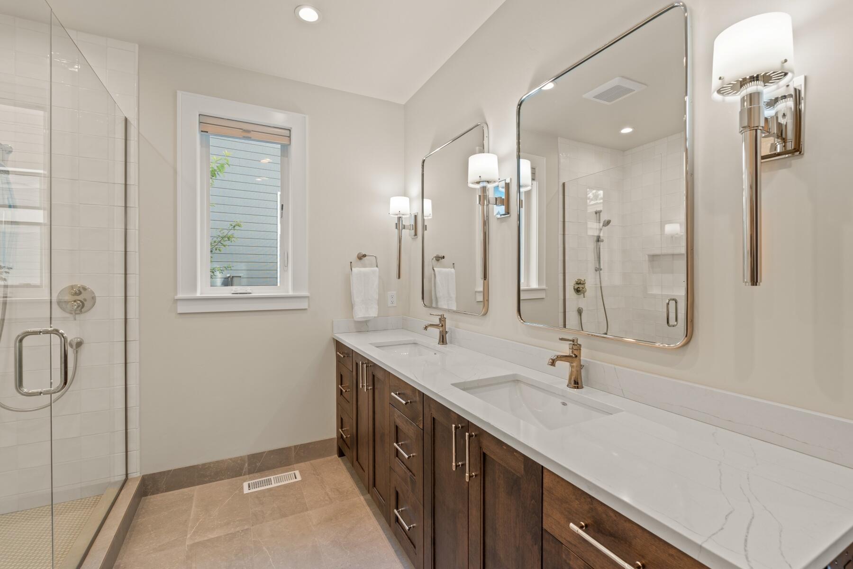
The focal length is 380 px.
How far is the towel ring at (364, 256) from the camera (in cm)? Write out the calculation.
Edge pixels: (349, 262), (378, 259)
Actual span ≈ 21.6 cm
Span in the image = √((378 − 349)² + (262 − 259)²) = 29 px
Depth = focal length × actual span / span in the image = 380 × 21.6 / 29 = 283.0 cm
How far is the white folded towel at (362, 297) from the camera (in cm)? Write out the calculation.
Edge pixels: (364, 267), (364, 320)
Actual span ≈ 39.3 cm
Span in the image = 320 − 267 = 53 px
Depth = focal length × actual span / span in the image = 380 × 39.3 / 53 = 281.8 cm
